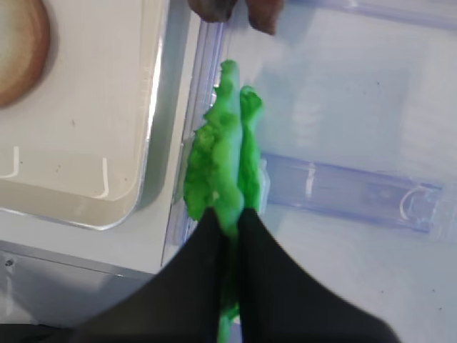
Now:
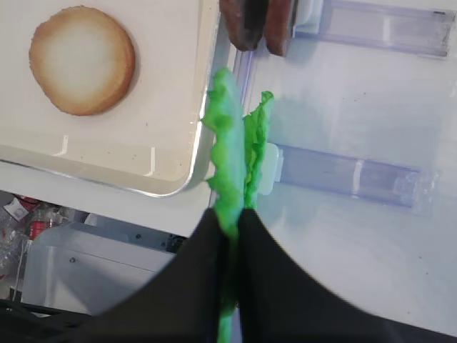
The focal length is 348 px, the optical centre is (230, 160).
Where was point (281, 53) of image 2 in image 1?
[272, 31]
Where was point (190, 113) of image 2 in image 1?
[135, 108]
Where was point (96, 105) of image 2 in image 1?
out of view
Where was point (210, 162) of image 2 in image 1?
[167, 176]
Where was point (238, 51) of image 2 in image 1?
[202, 22]
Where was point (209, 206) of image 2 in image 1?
[167, 236]
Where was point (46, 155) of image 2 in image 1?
out of view
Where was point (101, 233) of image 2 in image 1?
hidden
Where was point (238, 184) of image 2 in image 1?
moved
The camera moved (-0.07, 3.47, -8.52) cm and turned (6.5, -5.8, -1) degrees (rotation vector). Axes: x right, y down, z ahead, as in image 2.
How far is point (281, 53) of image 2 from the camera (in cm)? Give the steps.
Same point in image 1: (272, 31)
Lens distortion: small
Corrected for the turn = (272, 31) rotated by (-6.5, 5.8, 1) degrees = (308, 74)
Shift in x = 308 - 281 = 27 px
Pixels from centre = 308 - 230 = 78 px
Depth = (focal length * move right - pixels from centre * move ahead) / shift = (348 * (-0.07) - 78 * (-8.52)) / 27 = (-24.36 - (-664.56)) / 27 = 640.2 / 27 = 23.7 cm
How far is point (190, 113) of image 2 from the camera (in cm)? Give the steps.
Same point in image 1: (135, 108)
Lens distortion: small
Corrected for the turn = (135, 108) rotated by (-6.5, 5.8, 1) degrees = (173, 147)
Shift in y = 147 - 113 = 34 px
Pixels from centre = 147 - 160 = -13 px
Depth = (focal length * move down - pixels from centre * move ahead) / shift = (348 * 3.47 - (-13) * (-8.52)) / 34 = (1207.56 - 110.76) / 34 = 1096.8 / 34 = 32.3 cm
